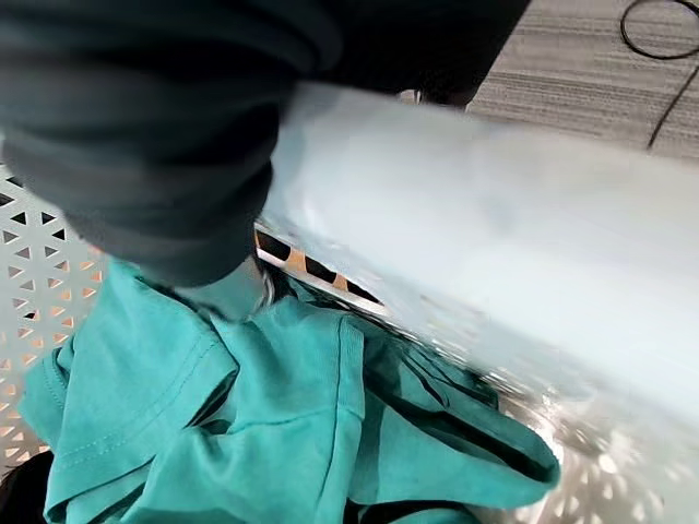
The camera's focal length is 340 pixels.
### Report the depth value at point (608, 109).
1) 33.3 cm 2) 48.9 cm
2

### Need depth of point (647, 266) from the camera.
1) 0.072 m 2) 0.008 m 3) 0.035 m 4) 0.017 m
3

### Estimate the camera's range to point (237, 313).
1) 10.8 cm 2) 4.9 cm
1

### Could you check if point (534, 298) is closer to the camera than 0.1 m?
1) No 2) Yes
2

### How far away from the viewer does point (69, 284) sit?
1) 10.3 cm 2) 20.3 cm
2

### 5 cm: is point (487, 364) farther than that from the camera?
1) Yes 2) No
1

